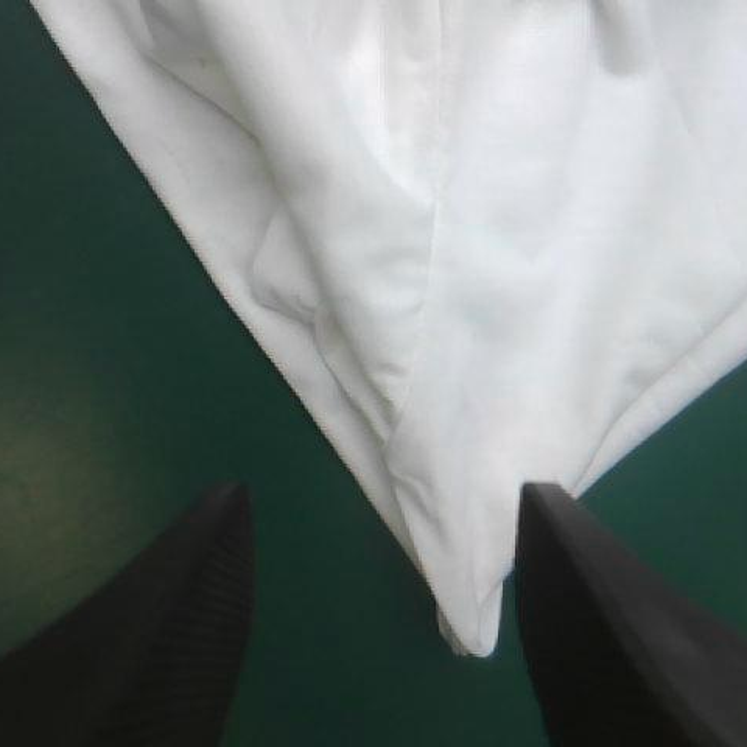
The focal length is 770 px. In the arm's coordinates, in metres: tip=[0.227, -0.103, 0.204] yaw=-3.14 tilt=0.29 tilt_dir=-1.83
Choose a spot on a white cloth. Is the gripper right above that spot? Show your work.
White cloth: at (514, 235)
Where the gripper would land: (356, 403)
Offset right in the picture ~ 0.052 m
Offset up in the picture ~ 0.053 m
Picture right, in the arm's axes = (cos(yaw), sin(yaw)) = (cos(-3.14), sin(-3.14)) = (-1.000, -0.002)
Picture up, in the arm's axes = (-sin(yaw), cos(yaw)) = (0.002, -1.000)
Move = offset right * picture right + offset up * picture up = 0.052 * (-1.000, -0.002) + 0.053 * (0.002, -1.000) = (-0.052, -0.053) m
Goal = tip + move = (0.227, -0.103) + (-0.052, -0.053) = (0.175, -0.156) m
Length of the move = sqrt((-0.052)**2 + (-0.053)**2) = 0.074 m
Lined up (within 0.02 m)? 0.074 >= 0.02, so no
